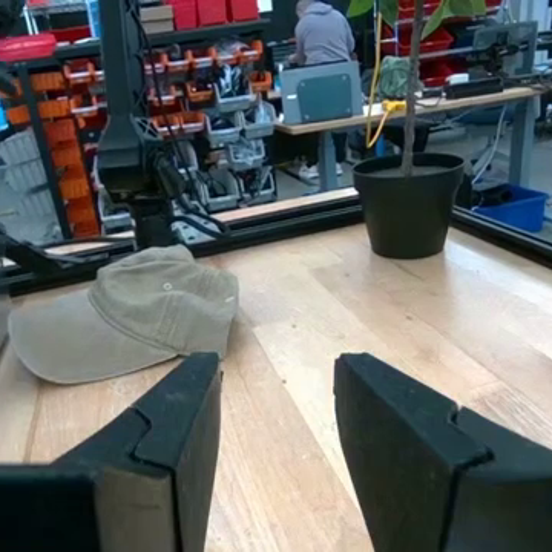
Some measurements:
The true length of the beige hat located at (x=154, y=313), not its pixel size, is 20cm.
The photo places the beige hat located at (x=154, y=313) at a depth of 43cm.
